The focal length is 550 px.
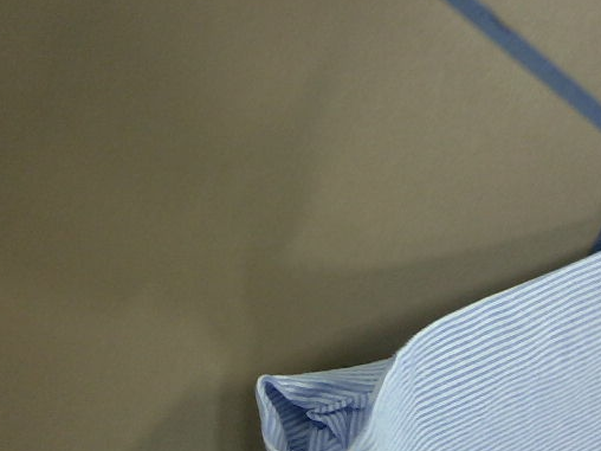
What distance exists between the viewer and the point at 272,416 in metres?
0.188

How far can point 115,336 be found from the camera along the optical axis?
20.4cm

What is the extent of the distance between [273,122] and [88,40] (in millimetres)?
76

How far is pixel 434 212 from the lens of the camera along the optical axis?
0.239m

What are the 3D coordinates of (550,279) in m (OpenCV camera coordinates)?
(0.104, 0.023, 0.233)

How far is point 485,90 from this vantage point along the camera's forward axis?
0.245 metres

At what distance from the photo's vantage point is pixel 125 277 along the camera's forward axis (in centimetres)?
20.5

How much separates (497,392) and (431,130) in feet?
0.366

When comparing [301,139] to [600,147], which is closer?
[301,139]

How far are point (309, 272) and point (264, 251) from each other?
0.021m

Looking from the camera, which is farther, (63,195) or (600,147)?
(600,147)

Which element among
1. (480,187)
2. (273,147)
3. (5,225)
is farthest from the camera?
(480,187)

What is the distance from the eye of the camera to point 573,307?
238 millimetres

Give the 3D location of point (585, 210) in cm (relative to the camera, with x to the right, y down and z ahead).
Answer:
(13.2, -0.7, 25.9)

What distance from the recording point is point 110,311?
204mm

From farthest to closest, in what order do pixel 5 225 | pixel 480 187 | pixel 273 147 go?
pixel 480 187, pixel 273 147, pixel 5 225

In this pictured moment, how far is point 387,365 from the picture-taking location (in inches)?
7.87

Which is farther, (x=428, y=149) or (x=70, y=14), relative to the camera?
(x=428, y=149)

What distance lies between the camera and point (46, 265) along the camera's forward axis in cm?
19.8

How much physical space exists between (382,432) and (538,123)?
6.08 inches

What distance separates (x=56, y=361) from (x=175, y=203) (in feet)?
0.236

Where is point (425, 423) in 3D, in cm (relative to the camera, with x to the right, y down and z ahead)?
(4.8, 7.6, 21.5)

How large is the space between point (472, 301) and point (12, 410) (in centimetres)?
18.8
